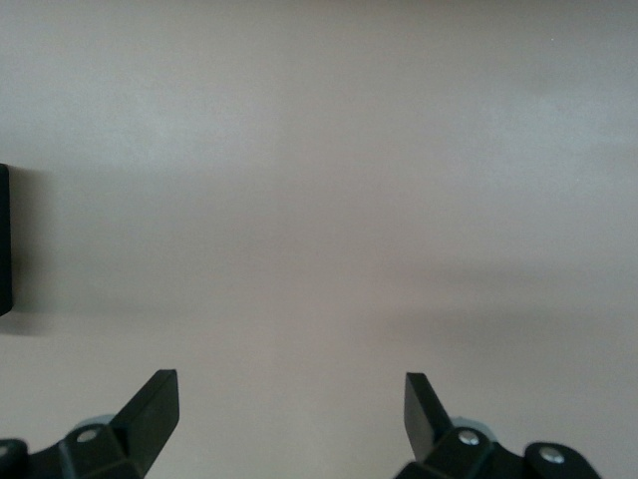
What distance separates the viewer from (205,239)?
0.563 m

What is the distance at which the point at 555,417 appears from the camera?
60.1cm

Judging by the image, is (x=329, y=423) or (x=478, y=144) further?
(x=329, y=423)

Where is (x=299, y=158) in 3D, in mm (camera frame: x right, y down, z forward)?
(-31, -116, 542)

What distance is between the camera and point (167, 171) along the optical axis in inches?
21.55

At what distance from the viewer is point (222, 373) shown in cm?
59.6

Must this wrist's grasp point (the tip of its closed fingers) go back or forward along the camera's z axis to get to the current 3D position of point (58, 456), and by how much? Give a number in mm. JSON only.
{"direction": "back", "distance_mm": 59}

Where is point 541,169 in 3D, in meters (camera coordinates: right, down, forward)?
(0.311, -0.101, 0.540)

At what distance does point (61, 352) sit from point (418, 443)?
2.125 ft

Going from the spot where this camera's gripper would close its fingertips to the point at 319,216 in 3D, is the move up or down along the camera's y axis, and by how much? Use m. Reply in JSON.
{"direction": "up", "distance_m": 0.096}

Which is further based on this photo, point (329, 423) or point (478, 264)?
point (329, 423)

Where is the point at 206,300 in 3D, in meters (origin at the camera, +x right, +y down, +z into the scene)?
(-0.172, 0.090, 0.577)

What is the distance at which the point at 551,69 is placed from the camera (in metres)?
0.519

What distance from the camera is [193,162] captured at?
1.788 feet

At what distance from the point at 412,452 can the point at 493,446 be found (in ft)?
1.951

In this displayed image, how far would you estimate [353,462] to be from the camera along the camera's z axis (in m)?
0.618

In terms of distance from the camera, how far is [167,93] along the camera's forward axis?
53.0 cm

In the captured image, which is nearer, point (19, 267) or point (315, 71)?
point (315, 71)

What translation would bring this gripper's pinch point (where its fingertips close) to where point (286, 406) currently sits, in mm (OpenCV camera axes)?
(-44, 200, 440)

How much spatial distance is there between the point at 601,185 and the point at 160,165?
0.627 m

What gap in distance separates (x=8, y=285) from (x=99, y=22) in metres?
0.399

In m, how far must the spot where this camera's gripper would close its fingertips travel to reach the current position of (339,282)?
0.408

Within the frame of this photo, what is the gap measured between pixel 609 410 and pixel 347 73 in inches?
25.54

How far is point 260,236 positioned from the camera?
0.560 metres

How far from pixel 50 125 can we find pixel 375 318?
1.781 ft
